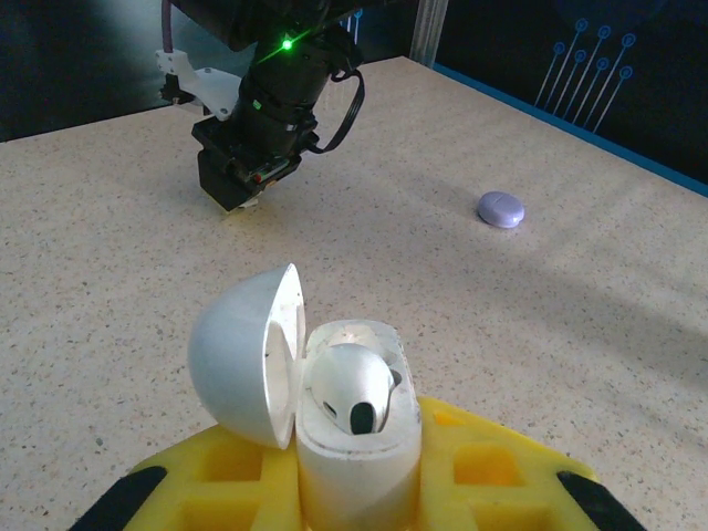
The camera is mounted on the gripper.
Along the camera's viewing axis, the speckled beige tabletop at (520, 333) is 14in out.
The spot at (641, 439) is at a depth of 12in.
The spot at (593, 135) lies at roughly 27in from the camera.
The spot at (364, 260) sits 16in from the camera.
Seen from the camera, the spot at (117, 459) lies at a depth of 10in.
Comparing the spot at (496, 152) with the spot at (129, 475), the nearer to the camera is the spot at (129, 475).
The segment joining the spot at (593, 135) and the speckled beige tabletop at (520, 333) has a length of 19in.
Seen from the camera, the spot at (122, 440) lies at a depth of 10in.
